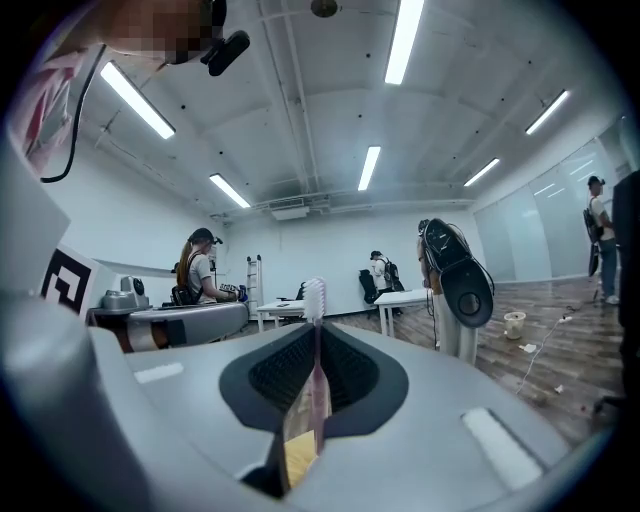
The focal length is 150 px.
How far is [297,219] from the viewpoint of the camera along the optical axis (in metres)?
4.14

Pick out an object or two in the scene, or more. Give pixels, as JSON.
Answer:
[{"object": "toothbrush", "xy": [314, 295]}]

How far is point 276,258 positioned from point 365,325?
8.930 ft

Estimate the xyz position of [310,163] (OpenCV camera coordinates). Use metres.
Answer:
(-0.216, -1.878, 2.925)

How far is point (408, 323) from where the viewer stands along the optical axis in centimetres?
233.3

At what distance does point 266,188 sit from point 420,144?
12.045 ft

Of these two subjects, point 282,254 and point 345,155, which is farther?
point 282,254

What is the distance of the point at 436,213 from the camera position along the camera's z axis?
3790mm

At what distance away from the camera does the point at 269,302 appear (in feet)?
12.25

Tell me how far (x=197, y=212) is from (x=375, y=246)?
182.05 inches

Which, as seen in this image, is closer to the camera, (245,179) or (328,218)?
(245,179)

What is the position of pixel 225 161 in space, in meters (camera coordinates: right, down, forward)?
(-1.777, -1.697, 2.300)

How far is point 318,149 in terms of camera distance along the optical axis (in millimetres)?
2681

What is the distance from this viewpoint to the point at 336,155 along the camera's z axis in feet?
9.47

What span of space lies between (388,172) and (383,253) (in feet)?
7.01

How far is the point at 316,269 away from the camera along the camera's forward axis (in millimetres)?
3819

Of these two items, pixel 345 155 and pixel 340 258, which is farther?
pixel 340 258

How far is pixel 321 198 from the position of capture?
3.59 meters
